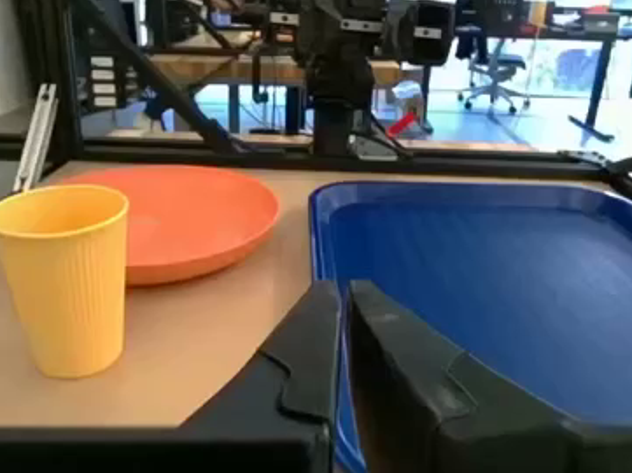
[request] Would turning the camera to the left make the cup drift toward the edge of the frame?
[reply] no
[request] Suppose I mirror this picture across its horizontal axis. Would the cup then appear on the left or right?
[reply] left
